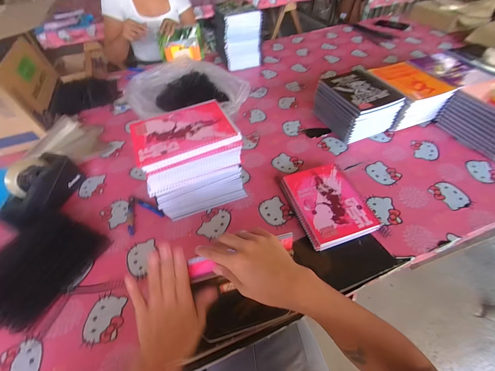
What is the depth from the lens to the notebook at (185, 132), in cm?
47.0
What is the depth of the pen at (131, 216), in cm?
55.9
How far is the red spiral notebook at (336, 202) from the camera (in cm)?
54.1
